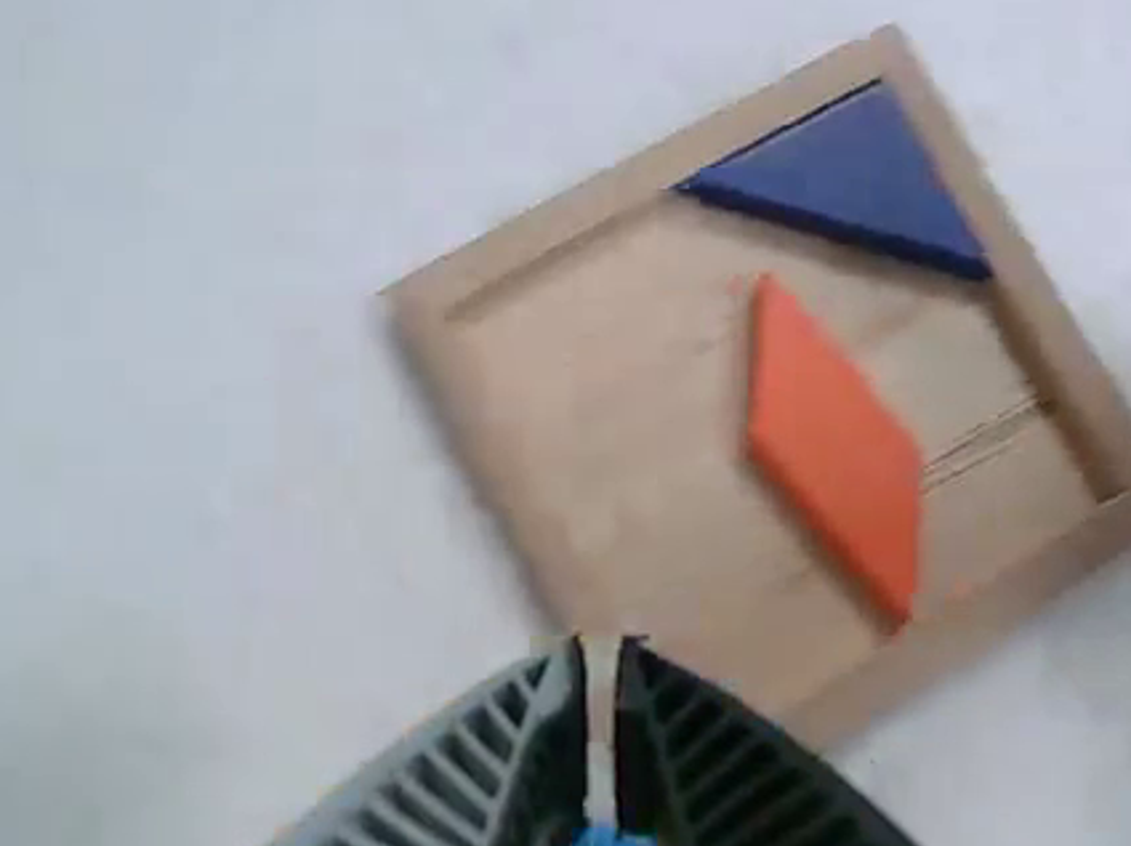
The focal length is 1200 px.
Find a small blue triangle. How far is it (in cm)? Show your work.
Position in the image: (844, 174)
Edges: (833, 237), (877, 84)
Apparent size = √((877 - 833)² + (237 - 84)²) = 159 px
Physical size ≈ 3.7 cm
Distance from the camera = focal length × physical size / apparent size = 1200 × 3.7 / 159 = 27.9 cm
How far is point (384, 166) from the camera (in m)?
0.265
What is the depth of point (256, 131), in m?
0.266
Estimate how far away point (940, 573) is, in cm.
25.1
